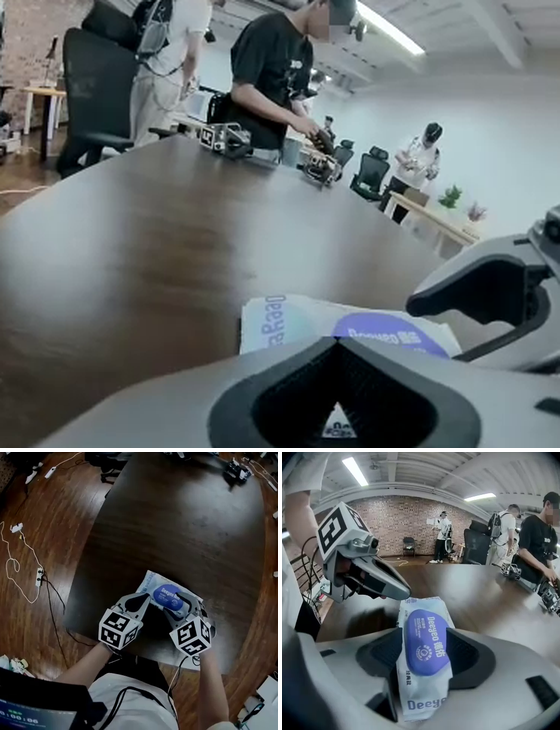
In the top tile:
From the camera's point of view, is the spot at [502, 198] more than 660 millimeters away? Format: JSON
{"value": true}
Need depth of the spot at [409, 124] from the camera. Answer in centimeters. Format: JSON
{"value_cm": 299.4}
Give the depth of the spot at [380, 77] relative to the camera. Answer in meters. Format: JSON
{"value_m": 3.798}
